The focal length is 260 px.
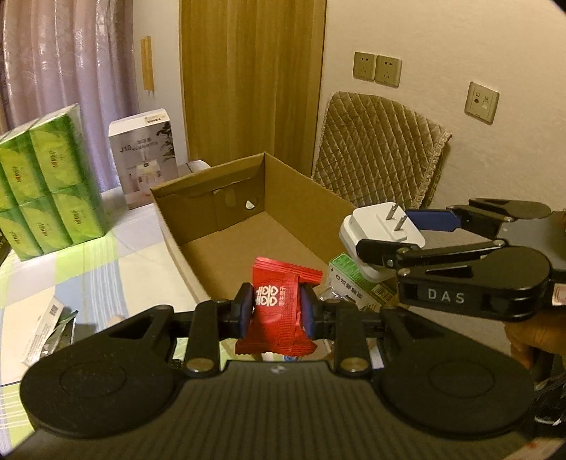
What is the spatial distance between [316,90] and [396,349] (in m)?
0.947

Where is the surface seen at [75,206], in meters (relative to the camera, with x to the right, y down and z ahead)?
(-0.383, -0.036, 0.391)

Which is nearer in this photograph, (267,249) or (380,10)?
(267,249)

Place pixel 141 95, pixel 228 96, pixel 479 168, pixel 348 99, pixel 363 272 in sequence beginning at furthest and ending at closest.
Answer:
1. pixel 141 95
2. pixel 348 99
3. pixel 228 96
4. pixel 479 168
5. pixel 363 272

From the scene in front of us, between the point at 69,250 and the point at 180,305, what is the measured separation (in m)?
0.300

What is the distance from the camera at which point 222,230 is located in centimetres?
48.4

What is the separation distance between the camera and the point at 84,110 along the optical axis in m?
0.981

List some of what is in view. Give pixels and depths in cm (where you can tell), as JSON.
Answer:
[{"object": "open cardboard box", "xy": [226, 225], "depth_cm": 48.8}, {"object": "green-and-white packet", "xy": [353, 284], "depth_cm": 32.5}, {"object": "red candy packet", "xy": [277, 307], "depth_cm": 14.0}, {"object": "checked tablecloth", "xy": [88, 262], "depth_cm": 39.8}, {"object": "padded chair", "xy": [382, 149], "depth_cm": 69.6}, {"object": "silver foil bag", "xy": [57, 340]}]

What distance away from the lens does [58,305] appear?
0.950 feet

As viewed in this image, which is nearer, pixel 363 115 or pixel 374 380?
pixel 374 380

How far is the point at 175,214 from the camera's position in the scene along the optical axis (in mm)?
408

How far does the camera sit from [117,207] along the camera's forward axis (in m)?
0.532

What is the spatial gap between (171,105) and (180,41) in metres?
0.228

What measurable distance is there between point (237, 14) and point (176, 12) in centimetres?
16.6

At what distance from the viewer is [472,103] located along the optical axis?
0.474 m

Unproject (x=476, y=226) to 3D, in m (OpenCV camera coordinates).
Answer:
(0.155, 0.000, 0.165)

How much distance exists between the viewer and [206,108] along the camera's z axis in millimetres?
654

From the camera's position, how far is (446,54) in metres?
0.468
